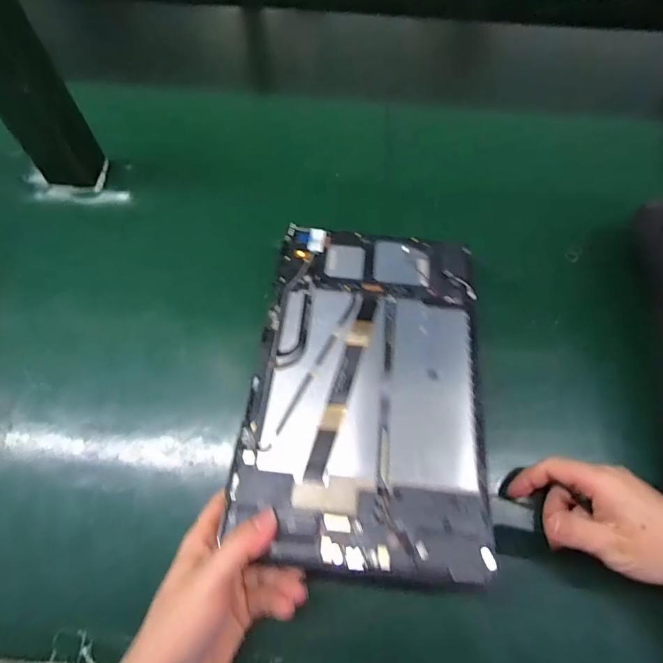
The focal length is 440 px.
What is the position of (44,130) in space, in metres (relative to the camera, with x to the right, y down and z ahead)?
(-0.224, -0.157, 0.342)

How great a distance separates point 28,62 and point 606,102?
27.62 inches

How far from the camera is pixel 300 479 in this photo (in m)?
0.259

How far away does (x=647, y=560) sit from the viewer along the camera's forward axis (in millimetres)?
233

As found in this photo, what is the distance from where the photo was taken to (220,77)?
103.5cm

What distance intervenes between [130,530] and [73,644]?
0.216 feet

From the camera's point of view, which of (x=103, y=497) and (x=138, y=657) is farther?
(x=103, y=497)

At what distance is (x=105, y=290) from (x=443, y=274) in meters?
0.276

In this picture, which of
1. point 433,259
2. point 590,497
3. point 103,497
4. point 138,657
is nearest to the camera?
point 138,657

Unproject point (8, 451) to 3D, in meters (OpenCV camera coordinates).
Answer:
(-0.230, 0.086, 0.311)

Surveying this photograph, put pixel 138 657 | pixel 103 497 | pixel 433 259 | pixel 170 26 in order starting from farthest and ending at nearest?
1. pixel 170 26
2. pixel 433 259
3. pixel 103 497
4. pixel 138 657

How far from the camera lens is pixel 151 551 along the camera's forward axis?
0.952ft

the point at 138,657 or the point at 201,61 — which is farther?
the point at 201,61

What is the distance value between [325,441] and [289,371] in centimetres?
5.3

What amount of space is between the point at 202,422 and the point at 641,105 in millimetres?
687

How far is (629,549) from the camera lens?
0.772 ft

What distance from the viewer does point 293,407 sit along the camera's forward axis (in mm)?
282

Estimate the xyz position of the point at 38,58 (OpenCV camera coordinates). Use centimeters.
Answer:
(-21.2, -19.7, 31.6)

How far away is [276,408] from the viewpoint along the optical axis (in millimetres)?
281

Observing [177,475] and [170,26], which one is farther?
[170,26]

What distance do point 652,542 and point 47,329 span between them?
0.429 meters

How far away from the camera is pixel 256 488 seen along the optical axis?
0.829ft

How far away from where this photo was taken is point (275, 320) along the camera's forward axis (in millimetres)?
313
